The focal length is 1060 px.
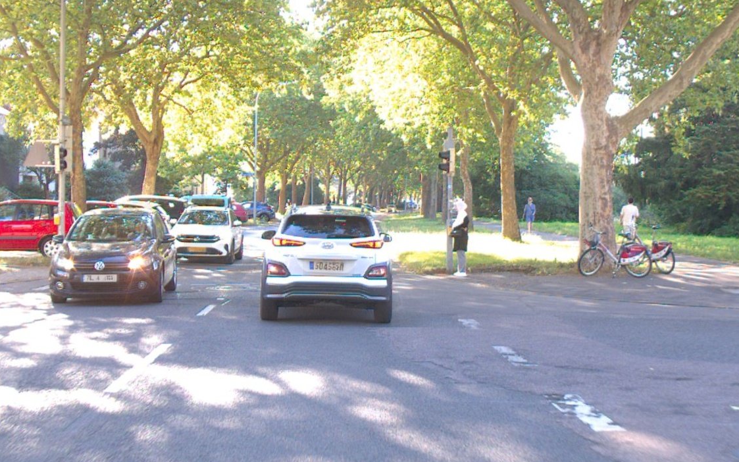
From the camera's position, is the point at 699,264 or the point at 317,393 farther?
the point at 699,264

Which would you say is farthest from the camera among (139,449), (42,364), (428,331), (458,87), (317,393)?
(458,87)

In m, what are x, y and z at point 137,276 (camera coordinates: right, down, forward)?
(-3.57, 0.67, 16.29)

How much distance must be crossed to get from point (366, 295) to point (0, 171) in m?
47.6

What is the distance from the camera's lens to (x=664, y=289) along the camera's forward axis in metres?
21.1

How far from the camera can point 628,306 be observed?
18186 millimetres

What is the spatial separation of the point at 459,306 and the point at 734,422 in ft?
31.0

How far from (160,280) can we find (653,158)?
161ft

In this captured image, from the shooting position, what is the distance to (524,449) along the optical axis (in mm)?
7114

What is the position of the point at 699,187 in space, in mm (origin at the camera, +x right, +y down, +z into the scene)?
(17127, -2148, 55564)

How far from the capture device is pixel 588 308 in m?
17.6

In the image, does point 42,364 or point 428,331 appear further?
point 428,331

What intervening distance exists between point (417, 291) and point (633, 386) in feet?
36.0

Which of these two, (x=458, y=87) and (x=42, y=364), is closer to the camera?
(x=42, y=364)

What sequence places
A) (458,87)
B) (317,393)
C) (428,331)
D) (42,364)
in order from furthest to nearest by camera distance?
(458,87), (428,331), (42,364), (317,393)

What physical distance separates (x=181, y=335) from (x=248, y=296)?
237 inches

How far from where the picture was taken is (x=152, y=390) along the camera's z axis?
920cm

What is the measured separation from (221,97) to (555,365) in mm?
40077

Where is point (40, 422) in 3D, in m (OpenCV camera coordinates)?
(-2.40, 1.33, 7.74)

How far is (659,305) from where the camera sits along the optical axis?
60.5 feet

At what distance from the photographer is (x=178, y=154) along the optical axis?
50322 millimetres

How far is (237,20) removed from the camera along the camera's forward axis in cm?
3998

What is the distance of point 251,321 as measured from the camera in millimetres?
14530
